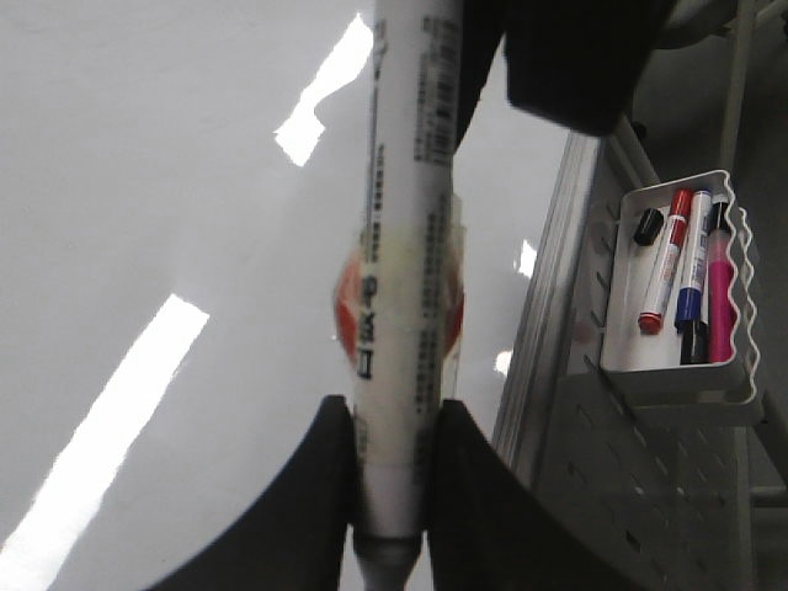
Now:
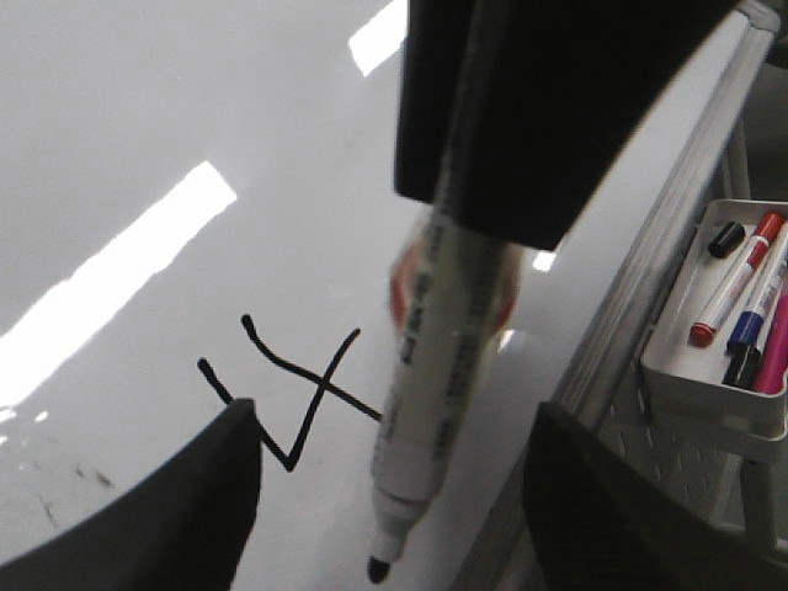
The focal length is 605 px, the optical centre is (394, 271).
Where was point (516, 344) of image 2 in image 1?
hidden
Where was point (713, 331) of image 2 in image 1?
[659, 317]
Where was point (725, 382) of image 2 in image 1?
[683, 362]
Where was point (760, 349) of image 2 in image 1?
[705, 320]
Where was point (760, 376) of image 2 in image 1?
[711, 346]
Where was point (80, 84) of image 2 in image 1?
out of view
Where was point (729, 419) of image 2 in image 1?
[700, 395]
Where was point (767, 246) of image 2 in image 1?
[685, 222]
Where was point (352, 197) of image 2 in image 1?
[259, 309]
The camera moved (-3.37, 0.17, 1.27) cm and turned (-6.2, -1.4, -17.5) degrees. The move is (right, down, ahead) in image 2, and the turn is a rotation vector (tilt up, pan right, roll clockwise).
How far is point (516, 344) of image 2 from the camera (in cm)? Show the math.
Same point in image 1: hidden, so can't triangulate
Estimated depth ≈ 24.1 cm
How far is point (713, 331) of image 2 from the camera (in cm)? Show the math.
Same point in image 1: (659, 317)
Lens distortion: small
Corrected for the turn = (659, 317) rotated by (6.2, 1.4, 17.5) degrees = (658, 332)
Disparity in x = 658 − 713 = -55 px
Pixels from centre = 658 − 394 = 264 px
Depth = (focal length × move right − pixels from centre × move ahead) / disparity = (605 × (-3.37) − 264 × 1.27) / (-55) = (-2038.85 − 335.28) / (-55) = -2374.13 / (-55) = 43.2 cm
